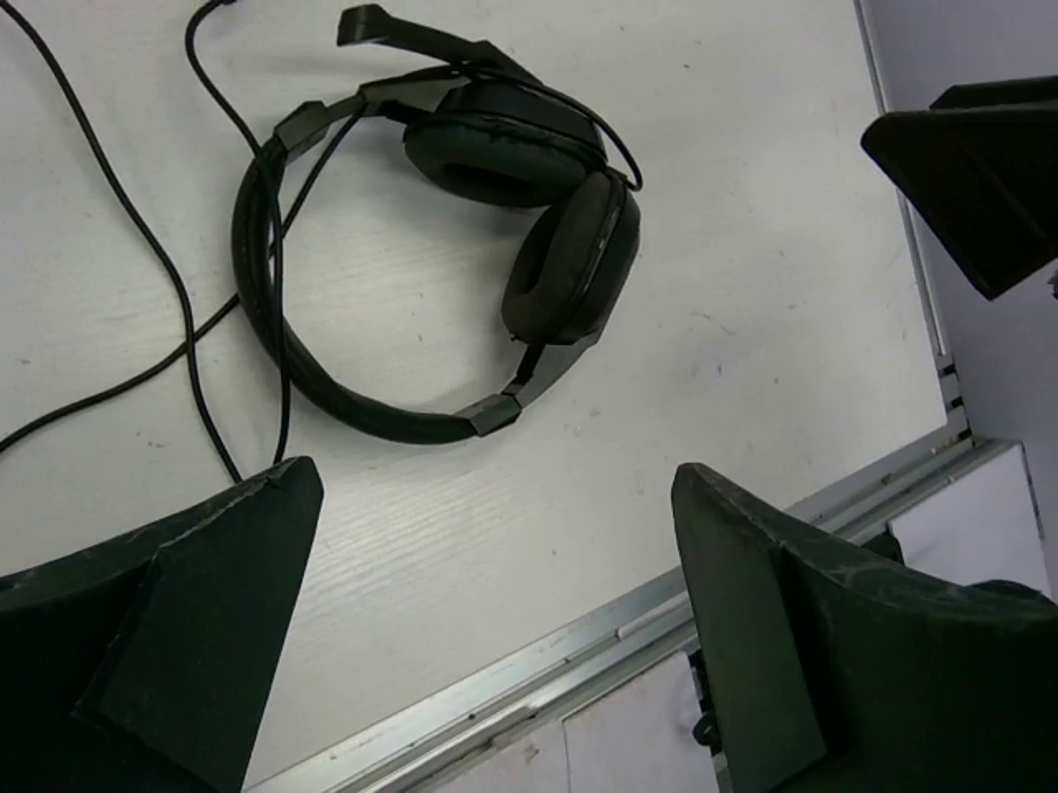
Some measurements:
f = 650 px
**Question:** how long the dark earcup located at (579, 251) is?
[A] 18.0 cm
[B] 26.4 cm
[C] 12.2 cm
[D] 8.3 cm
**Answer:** D

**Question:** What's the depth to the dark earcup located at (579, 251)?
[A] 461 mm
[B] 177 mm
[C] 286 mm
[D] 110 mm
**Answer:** C

